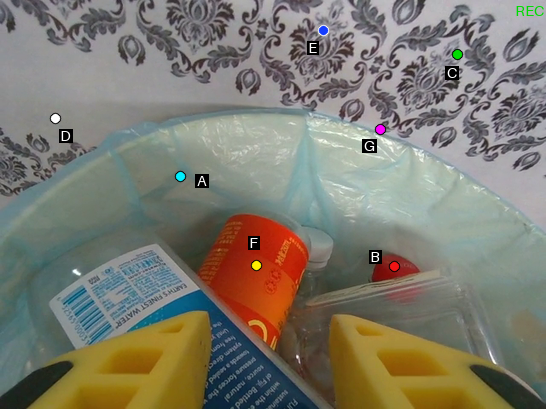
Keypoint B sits 218 mm from the camera.
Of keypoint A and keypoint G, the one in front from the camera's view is keypoint A.
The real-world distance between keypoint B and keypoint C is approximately 126 mm.
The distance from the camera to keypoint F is 172 mm.
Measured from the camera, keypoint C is 162 mm away.
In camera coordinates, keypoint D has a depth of 198 mm.
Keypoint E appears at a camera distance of 156 mm.
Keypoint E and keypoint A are 98 mm apart.
